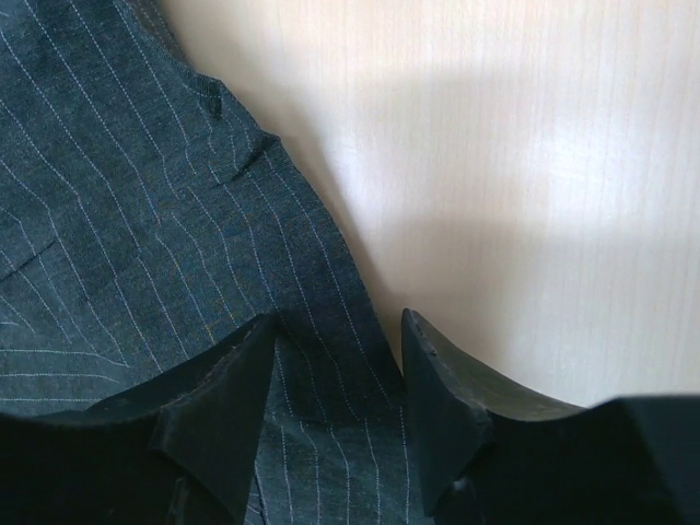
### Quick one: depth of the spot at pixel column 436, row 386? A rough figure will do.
The depth is 9 centimeters.

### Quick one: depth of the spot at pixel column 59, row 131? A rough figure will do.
The depth is 16 centimeters.

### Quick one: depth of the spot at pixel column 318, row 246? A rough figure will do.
The depth is 15 centimeters.

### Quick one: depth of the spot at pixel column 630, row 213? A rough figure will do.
The depth is 12 centimeters.

